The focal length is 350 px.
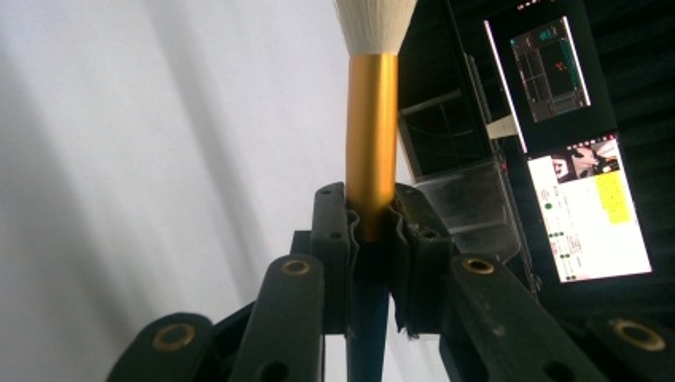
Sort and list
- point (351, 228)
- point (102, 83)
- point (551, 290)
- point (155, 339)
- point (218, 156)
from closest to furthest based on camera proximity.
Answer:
point (155, 339), point (351, 228), point (102, 83), point (218, 156), point (551, 290)

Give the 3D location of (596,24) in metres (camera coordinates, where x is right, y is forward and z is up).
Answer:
(1.485, 1.957, 0.956)

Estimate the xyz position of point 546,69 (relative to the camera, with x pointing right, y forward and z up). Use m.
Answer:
(0.890, 1.448, 0.519)

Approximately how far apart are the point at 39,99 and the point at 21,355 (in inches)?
2.58

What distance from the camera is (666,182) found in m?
2.011

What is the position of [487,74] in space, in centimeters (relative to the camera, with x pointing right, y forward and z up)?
(70.7, 160.1, 55.0)

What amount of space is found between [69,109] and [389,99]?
0.305 ft

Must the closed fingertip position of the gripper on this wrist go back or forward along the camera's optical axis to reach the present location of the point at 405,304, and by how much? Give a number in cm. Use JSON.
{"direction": "back", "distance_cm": 3.1}

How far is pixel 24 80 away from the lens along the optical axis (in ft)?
0.303

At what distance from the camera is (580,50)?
1403mm

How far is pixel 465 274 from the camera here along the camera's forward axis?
0.222 ft

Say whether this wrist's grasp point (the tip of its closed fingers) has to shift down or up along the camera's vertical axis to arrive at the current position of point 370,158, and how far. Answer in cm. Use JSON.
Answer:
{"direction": "up", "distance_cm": 1.7}

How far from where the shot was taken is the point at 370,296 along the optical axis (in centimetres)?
9.6

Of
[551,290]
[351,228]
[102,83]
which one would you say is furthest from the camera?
[551,290]

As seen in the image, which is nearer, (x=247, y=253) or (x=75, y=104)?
(x=75, y=104)

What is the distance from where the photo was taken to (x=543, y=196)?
1.534 meters

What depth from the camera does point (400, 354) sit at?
270 millimetres

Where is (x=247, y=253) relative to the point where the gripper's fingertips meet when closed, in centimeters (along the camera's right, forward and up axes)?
(-4.8, 3.8, -1.9)

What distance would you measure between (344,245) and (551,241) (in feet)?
5.864

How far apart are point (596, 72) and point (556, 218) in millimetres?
629

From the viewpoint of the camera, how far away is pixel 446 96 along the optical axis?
153.1 cm

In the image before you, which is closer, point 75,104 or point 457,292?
point 457,292

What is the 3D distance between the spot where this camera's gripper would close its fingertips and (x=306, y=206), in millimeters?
93

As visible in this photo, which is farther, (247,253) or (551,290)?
(551,290)

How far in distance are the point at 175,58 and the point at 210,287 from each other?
3.68 inches

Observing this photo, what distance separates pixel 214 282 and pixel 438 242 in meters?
0.092

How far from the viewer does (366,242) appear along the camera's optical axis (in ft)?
0.313
